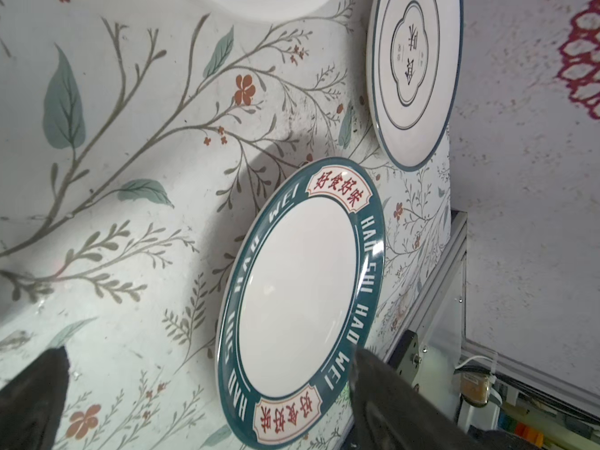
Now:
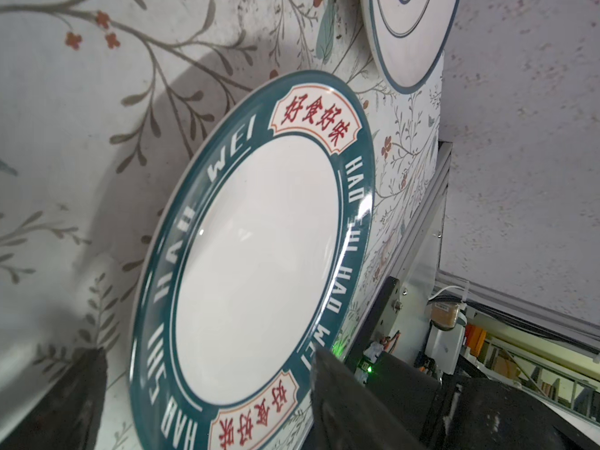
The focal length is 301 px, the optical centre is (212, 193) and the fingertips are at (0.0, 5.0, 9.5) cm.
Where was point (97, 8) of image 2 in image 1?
[219, 124]
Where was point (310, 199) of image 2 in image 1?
[333, 244]
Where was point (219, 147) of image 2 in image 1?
[277, 201]
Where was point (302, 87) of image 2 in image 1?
[329, 167]
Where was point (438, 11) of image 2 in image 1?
[435, 111]
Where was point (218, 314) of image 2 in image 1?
[263, 318]
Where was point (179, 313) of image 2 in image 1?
[243, 306]
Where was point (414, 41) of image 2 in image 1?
[416, 131]
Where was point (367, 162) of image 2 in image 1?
[378, 221]
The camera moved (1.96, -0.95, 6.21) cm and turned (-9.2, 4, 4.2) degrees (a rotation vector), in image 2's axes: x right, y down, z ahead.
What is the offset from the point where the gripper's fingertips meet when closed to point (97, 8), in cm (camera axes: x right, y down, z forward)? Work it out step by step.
In image 1: (219, 124)
Lens distortion: small
Without the rotation = (219, 124) rotated by (9.2, -4, -4.2) degrees = (191, 71)
Shift in x = 191 - 97 = 94 px
Pixels from centre = 191 - 212 = -21 px
Depth = (focal length × move right - pixels from centre × move ahead) / shift = (301 × 1.96 - (-21) × 6.21) / 94 = (589.96 - (-130.41)) / 94 = 720.37 / 94 = 7.7 cm
Right of the camera ≈ -2.9 cm
Down from the camera ≈ -4.4 cm
From the fingertips = (right, down, depth) - fingertips = (-2.9, -4.4, 7.7) - (0.0, 5.0, 9.5) = (-2.9, -9.4, -1.8) cm
Between the fingers? no
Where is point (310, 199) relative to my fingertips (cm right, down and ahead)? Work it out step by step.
In image 1: (333, 244)
Lens distortion: small, but non-square pixels can throw off triangulation
Depth ≈ 16.4 cm
Right of the camera = (x - centre x) × depth / focal length = (310 - 212) × 16.4 / 301 = 5.3 cm
Down from the camera = (y - centre y) × depth / focal length = (199 - 193) × 16.4 / 301 = 0.3 cm
From the fingertips = (right, down, depth) - fingertips = (5.3, 0.3, 16.4) - (0.0, 5.0, 9.5) = (5.3, -4.7, 6.9) cm
Between the fingers? no
